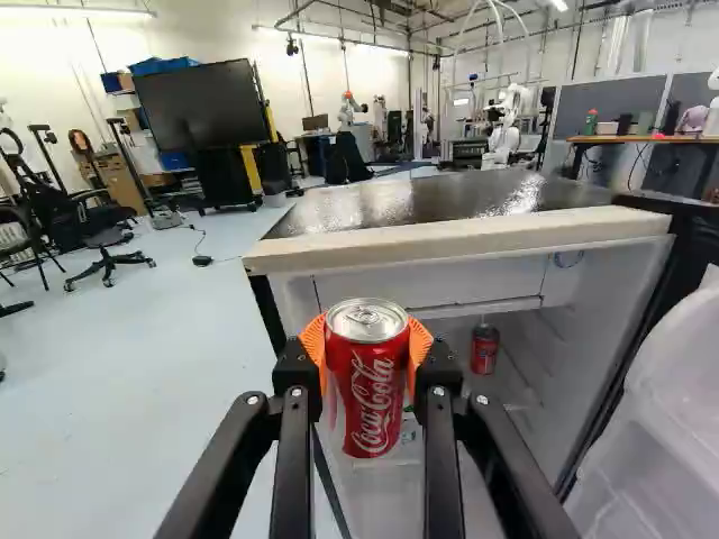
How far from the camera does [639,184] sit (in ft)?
8.366

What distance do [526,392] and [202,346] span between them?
4.798ft

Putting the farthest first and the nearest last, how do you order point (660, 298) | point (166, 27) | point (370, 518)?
point (166, 27)
point (370, 518)
point (660, 298)

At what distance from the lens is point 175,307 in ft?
5.911

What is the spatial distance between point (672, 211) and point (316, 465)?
57.9 cm

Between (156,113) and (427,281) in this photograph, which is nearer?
(427,281)

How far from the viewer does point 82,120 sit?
13.149 ft

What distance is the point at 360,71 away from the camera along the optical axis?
6.666 m

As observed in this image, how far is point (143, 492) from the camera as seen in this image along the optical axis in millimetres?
795

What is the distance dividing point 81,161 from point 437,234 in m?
6.153

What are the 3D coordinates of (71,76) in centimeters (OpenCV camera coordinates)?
(-443.8, -306.1, 376.2)

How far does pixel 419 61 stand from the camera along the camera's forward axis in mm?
6828

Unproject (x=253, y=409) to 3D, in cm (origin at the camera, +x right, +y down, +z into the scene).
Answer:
(-5.1, 5.5, 11.7)

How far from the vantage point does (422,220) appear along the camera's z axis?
0.317 m

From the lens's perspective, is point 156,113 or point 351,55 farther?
point 351,55

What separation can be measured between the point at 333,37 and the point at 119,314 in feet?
24.177

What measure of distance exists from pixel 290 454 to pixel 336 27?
866.6cm

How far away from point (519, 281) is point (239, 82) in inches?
161.48

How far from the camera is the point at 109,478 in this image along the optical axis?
0.833m

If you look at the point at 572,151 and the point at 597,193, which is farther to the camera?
the point at 572,151

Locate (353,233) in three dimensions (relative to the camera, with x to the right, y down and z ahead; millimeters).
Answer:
(-19, -55, 305)

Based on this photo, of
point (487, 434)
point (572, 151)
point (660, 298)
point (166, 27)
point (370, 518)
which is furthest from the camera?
point (166, 27)

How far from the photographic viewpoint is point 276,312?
0.313 meters
